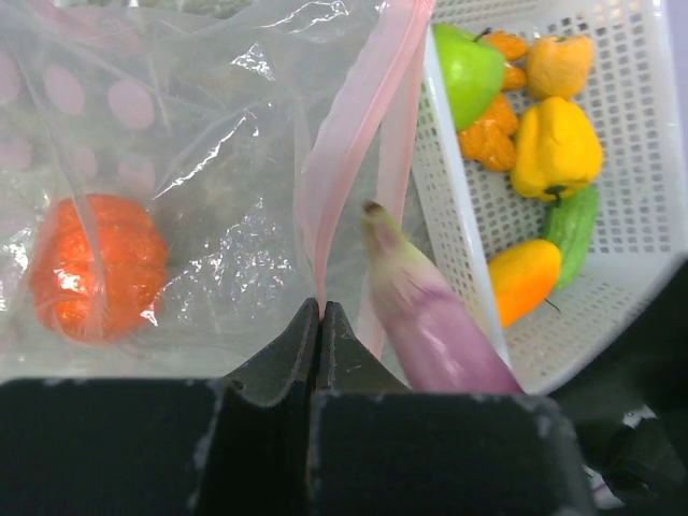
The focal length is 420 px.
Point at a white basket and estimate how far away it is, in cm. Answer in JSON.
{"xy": [555, 338], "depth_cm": 39.7}
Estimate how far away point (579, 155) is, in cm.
37.5
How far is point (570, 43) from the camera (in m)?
0.377
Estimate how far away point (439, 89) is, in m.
0.269
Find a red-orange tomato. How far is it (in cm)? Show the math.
Pixel: (91, 298)
Edge pixels: (85, 342), (114, 196)
Apparent size = √((114 − 85)² + (342 − 196)²) = 149 px
True size ≈ 11.0 cm
Distance from the camera = focal length × true size / apparent size = 420 × 11.0 / 149 = 31.0 cm
